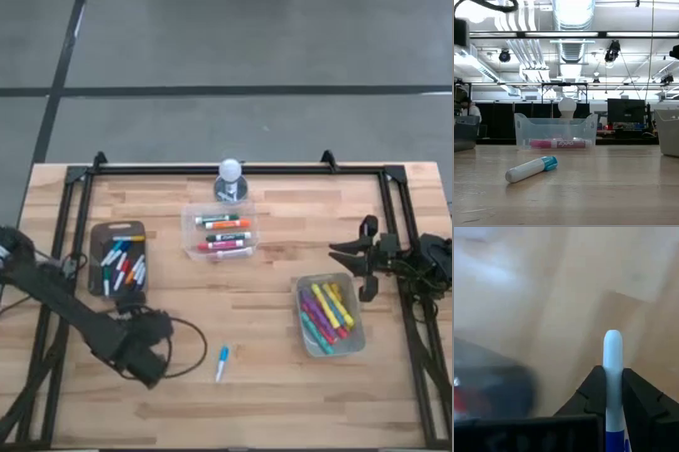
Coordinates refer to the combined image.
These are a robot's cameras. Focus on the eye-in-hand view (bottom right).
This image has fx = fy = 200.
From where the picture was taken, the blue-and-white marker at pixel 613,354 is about 100 mm away.
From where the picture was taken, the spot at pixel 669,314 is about 138 mm away.
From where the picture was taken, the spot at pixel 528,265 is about 198 mm away.
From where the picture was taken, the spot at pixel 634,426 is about 75 mm away.
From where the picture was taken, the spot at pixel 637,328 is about 149 mm away.
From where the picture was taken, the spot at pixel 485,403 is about 217 mm away.
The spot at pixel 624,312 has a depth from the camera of 154 mm.
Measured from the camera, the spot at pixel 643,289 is 148 mm away.
